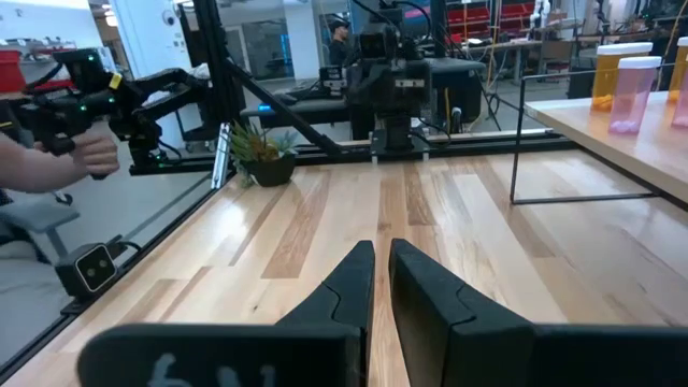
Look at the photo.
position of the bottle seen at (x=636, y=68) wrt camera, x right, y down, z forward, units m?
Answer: (0.230, -0.102, 0.276)
